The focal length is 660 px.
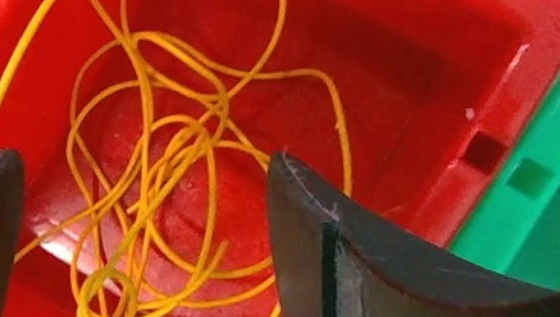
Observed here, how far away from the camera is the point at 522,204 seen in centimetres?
14.5

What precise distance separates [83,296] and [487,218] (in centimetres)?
12.9

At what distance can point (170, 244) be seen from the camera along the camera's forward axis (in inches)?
8.92

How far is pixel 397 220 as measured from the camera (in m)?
0.159

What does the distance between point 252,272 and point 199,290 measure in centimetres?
1.9

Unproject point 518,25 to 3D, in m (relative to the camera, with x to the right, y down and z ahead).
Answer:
(0.048, -0.028, 0.143)

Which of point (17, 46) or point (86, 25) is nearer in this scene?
point (17, 46)

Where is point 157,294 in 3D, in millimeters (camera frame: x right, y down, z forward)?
(-42, 46, 225)

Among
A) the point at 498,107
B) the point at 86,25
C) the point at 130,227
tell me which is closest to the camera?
the point at 498,107

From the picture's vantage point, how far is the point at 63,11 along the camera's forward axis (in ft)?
0.560

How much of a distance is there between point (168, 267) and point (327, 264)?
0.459 ft

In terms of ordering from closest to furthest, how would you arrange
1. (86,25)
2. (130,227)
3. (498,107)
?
(498,107) < (86,25) < (130,227)

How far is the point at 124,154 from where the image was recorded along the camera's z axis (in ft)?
0.737

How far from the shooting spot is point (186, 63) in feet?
0.677

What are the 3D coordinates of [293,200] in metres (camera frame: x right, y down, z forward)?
(0.002, 0.007, 0.117)

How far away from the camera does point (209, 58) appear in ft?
0.726

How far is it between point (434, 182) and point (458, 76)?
0.144 feet

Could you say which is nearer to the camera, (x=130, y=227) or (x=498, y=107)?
(x=498, y=107)

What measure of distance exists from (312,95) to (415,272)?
14.2cm

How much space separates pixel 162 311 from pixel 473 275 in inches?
5.79

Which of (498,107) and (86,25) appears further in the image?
(86,25)

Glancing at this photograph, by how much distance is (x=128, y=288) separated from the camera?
0.221 m

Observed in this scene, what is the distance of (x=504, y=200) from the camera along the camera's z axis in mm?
145
